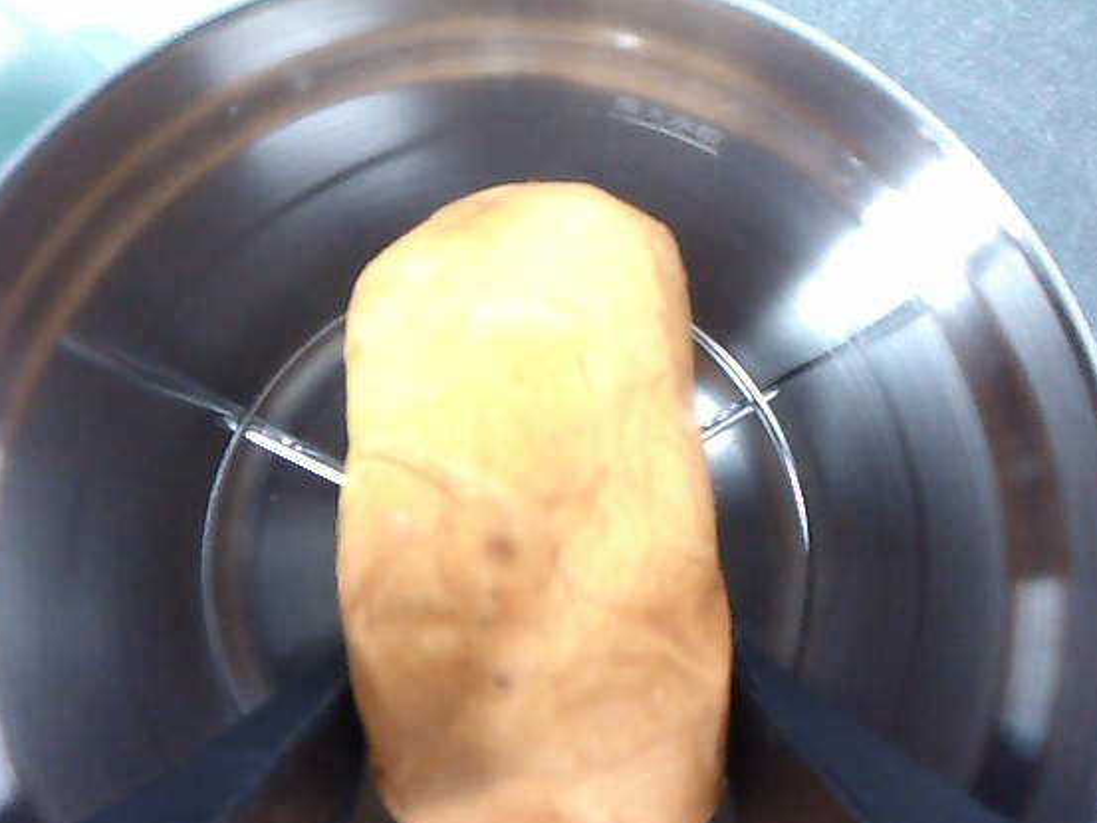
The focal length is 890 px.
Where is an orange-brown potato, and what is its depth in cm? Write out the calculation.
Pixel: (526, 516)
Opposite edges: (337, 559), (715, 510)
Size in the image = sqrt((715 - 337)**2 + (559 - 510)**2) = 381 px
True size ~ 4.3 cm
Depth = focal length * true size / size in the image = 890 * 4.3 / 381 = 10.0 cm
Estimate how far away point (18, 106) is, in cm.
13.7
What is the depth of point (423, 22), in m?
0.119
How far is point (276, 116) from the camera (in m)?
0.123
